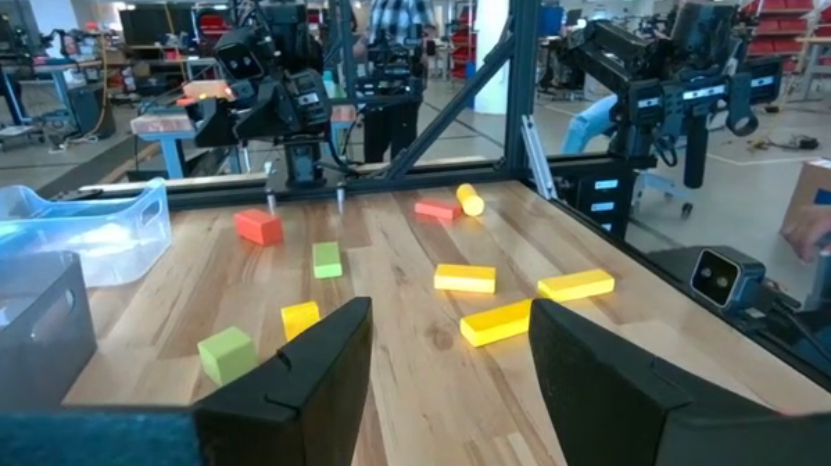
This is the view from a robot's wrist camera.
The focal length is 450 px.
The light green block at [228, 355] is to the right of the end effector, true?
(1) Yes (2) No
(2)
How far does the arm still need to advance before the fingertips are even with the light green block at [228, 355]?
(1) 19 cm (2) 9 cm
(1)
If I want the jaws centered on the light green block at [228, 355] vertically in the wrist view, how far up or down do I go?
(1) up 14 cm (2) down 14 cm
(2)
